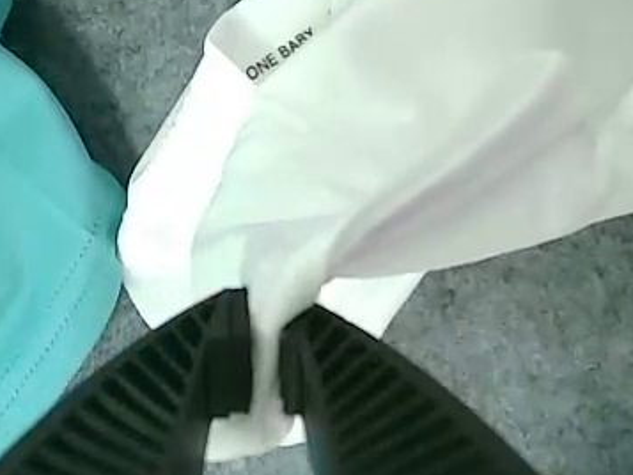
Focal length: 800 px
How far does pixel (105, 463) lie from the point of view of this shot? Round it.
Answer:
9 centimetres, roughly.
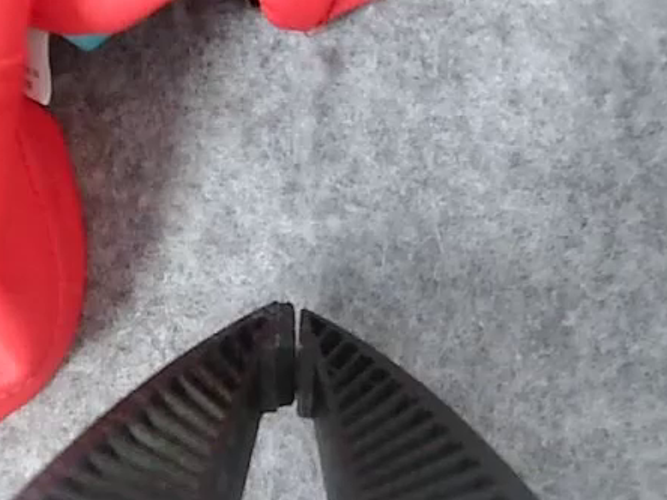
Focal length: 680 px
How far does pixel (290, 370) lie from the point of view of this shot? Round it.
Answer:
12 centimetres, roughly.
